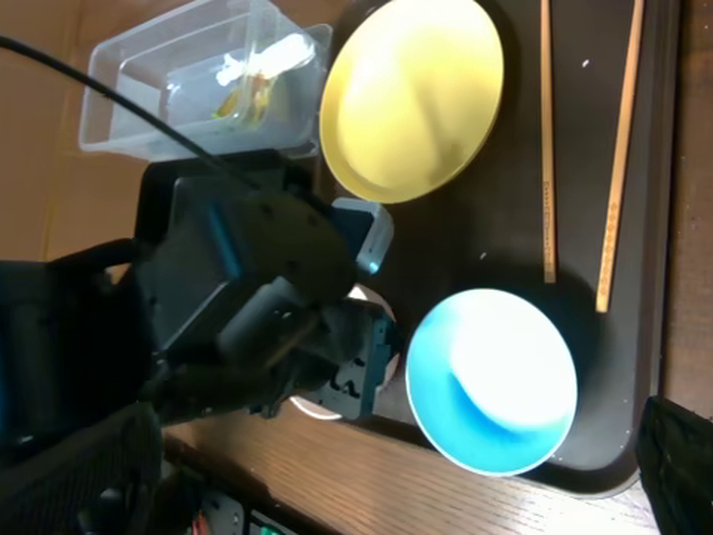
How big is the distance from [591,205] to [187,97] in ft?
1.756

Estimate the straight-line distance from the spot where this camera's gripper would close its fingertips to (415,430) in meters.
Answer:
0.316

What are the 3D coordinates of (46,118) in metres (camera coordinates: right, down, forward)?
(-0.550, -0.266, 0.889)

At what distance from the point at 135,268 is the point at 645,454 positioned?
7.43 inches

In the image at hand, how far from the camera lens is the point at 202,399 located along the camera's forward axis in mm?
223

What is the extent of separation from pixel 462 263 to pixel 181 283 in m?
0.247

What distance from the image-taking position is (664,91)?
295 mm

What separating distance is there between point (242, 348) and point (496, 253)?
227 millimetres

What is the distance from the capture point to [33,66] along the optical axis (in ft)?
2.844

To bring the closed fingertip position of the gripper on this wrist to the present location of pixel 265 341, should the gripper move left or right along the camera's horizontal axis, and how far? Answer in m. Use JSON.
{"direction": "left", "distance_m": 0.042}

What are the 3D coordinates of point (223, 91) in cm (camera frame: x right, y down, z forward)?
(-16.1, -21.5, 59.8)

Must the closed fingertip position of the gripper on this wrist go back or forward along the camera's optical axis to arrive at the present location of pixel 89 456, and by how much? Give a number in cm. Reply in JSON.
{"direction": "back", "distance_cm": 1.8}

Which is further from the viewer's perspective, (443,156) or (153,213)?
(153,213)

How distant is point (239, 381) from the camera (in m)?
0.234

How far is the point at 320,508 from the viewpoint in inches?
17.79

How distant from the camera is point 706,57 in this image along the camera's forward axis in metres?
0.285

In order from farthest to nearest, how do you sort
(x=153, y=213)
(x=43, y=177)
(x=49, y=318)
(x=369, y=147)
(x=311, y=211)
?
1. (x=43, y=177)
2. (x=153, y=213)
3. (x=369, y=147)
4. (x=311, y=211)
5. (x=49, y=318)

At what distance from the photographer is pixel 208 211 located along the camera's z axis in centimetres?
18.0

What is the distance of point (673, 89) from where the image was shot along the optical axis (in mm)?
291

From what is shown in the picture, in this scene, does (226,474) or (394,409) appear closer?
(394,409)

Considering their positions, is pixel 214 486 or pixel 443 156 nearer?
pixel 443 156

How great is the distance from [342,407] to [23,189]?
848mm

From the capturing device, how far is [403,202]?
419mm

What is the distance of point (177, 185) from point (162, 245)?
489mm

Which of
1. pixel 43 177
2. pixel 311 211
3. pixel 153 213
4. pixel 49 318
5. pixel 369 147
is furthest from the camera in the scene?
pixel 43 177

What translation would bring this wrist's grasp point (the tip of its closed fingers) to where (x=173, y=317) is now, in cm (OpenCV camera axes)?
(-7.3, -1.6, 8.7)

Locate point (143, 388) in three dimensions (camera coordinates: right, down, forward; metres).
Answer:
(-0.083, 0.048, 0.195)
